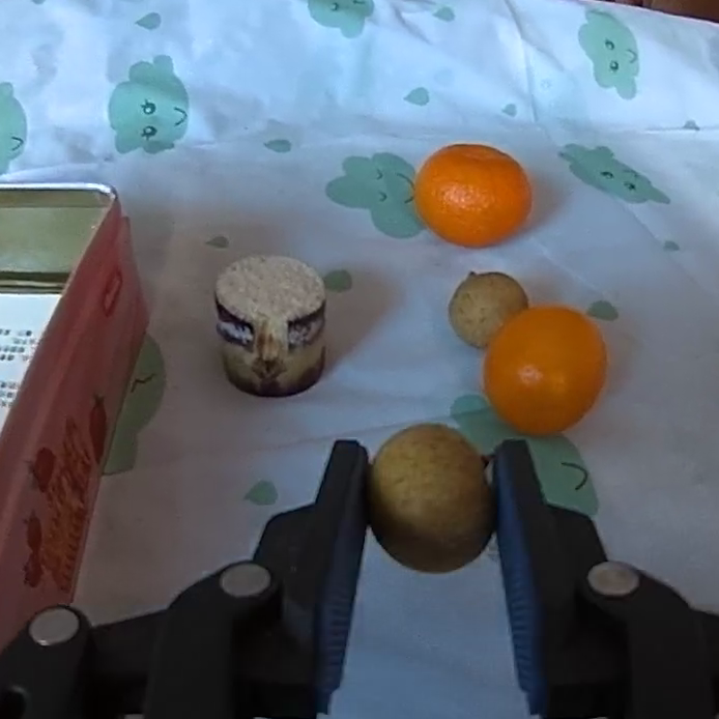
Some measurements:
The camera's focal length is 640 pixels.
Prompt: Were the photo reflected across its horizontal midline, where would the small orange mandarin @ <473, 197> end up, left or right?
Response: right

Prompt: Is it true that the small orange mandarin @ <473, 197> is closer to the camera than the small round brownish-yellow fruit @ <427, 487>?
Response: no

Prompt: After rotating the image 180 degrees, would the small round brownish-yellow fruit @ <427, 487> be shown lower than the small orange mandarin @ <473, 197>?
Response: no

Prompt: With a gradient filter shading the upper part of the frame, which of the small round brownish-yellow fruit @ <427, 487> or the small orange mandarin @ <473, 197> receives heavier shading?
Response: the small orange mandarin

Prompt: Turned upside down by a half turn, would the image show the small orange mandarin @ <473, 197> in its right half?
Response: no

